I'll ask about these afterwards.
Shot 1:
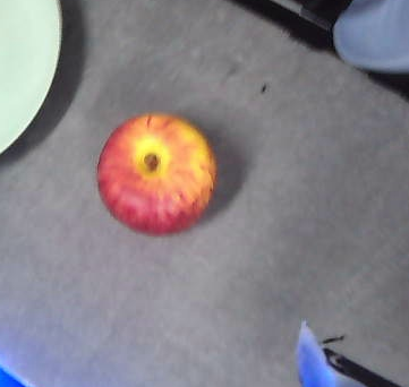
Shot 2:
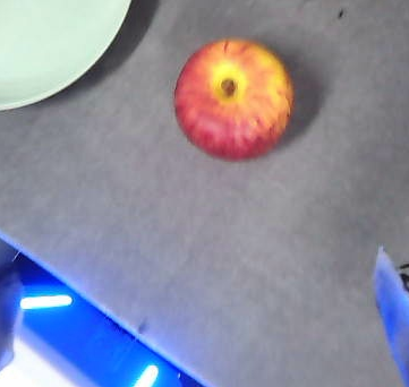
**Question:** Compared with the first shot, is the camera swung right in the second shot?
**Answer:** no

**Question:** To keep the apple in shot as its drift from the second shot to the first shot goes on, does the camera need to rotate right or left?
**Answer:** left

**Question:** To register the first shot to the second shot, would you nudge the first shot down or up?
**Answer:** up

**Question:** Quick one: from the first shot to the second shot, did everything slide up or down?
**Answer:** up

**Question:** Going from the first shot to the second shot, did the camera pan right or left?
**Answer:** left

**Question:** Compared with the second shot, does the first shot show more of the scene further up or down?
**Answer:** up

